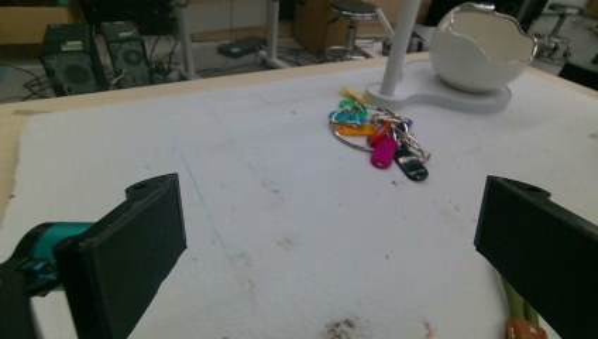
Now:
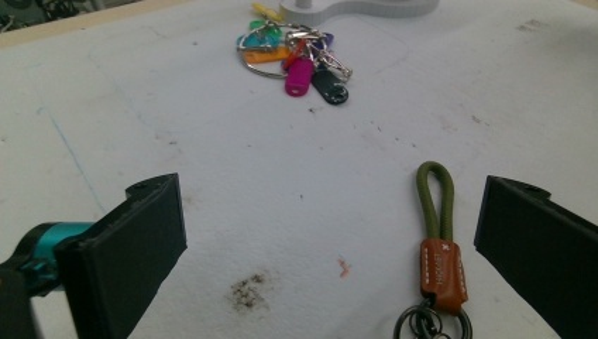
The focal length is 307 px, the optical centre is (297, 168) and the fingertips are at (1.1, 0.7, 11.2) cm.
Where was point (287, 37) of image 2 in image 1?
[373, 117]
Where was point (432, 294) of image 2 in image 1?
out of view
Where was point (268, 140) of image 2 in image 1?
[357, 202]
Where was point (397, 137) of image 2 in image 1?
[473, 218]
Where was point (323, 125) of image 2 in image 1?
[405, 197]
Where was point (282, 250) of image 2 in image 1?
[371, 302]
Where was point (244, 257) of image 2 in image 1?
[337, 302]
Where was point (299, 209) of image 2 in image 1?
[386, 268]
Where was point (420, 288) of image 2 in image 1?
out of view
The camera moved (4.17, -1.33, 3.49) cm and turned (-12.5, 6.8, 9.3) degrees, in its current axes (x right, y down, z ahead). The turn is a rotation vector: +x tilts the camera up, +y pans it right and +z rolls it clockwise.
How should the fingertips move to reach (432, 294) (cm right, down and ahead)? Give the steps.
In image 1: out of view, so can't triangulate
Depth ≈ 15.7 cm
Right of the camera = (x - centre x) · depth / focal length = (432 - 297) · 15.7 / 307 = 6.9 cm
Down from the camera = (y - centre y) · depth / focal length = (294 - 168) · 15.7 / 307 = 6.4 cm
From the fingertips = (right, down, depth) - fingertips = (6.9, 6.4, 15.7) - (1.1, 0.7, 11.2) = (5.8, 5.7, 4.5) cm
Between the fingers? no
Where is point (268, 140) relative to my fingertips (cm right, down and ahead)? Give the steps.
In image 1: (357, 202)
Lens distortion: small
Without the rotation = (357, 202) rotated by (12.5, -6.8, -9.3) degrees = (319, 128)
Shift in x = 319 - 268 = 51 px
Pixels from centre = 319 - 297 = 22 px
Depth = (focal length · move right - pixels from centre · move ahead) / shift = (307 · 4.17 - 22 · 3.49) / 51 = (1280.19 - 76.78) / 51 = 1203.41 / 51 = 23.6 cm
Right of the camera = (x - centre x) · depth / focal length = (268 - 297) · 23.6 / 307 = -2.2 cm
Down from the camera = (y - centre y) · depth / focal length = (140 - 168) · 23.6 / 307 = -2.2 cm
From the fingertips = (right, down, depth) - fingertips = (-2.2, -2.2, 23.6) - (1.1, 0.7, 11.2) = (-3.3, -2.9, 12.4) cm
Between the fingers? no
